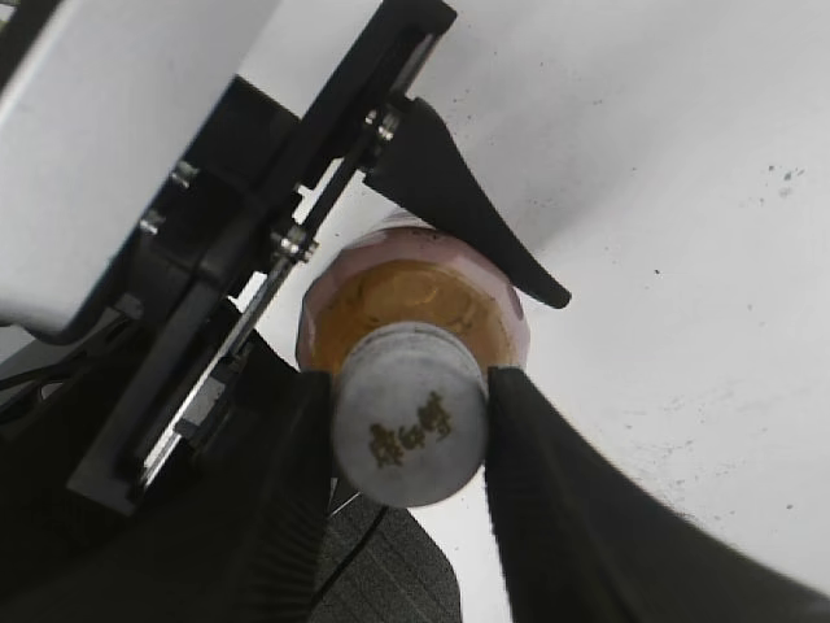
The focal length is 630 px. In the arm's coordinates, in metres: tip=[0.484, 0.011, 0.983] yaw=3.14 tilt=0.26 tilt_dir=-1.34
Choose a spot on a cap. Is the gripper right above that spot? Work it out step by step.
Cap: pixel (409, 428)
Spot straight below the gripper: (412, 421)
Gap right in the image ≈ 0.001 m
Gap up in the image ≈ 0.005 m
Image right, in the arm's axes = (cos(yaw), sin(yaw)) = (cos(3.14), sin(3.14)) = (-1.000, 0.002)
Image up, in the arm's axes = (-sin(yaw), cos(yaw)) = (-0.002, -1.000)
Move = gap right × image right + gap up × image up = 0.001 × (-1.000, 0.002) + 0.005 × (-0.002, -1.000) = (-0.001, -0.005) m
Target = tip + move = (0.484, 0.011) + (-0.001, -0.005) = (0.483, 0.006) m
Length of the move = √((-0.001)² + (-0.005)²) = 0.005 m
Lined up (within 0.02 m)? 0.005 < 0.02, so yes
